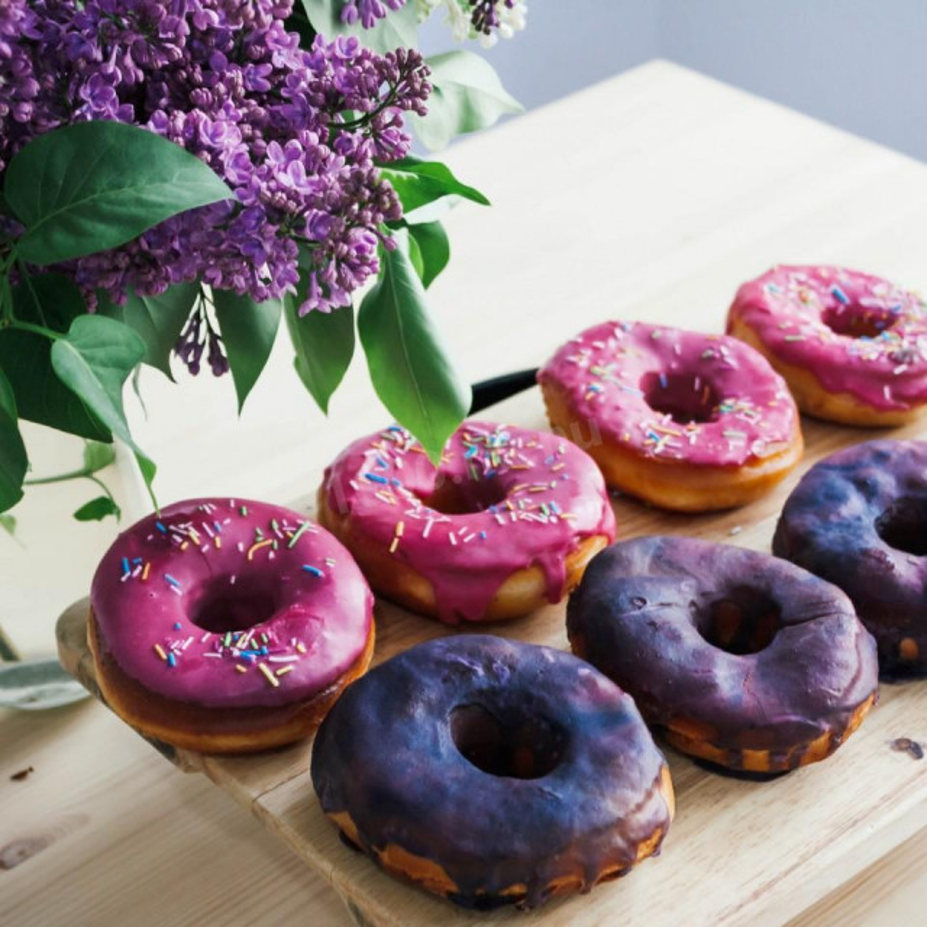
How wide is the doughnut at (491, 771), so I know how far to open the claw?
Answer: For the doughnut at (491, 771), the width is 9.6 centimeters.
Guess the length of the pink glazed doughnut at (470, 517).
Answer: Judging from the image, the pink glazed doughnut at (470, 517) is about 9.0 centimeters long.
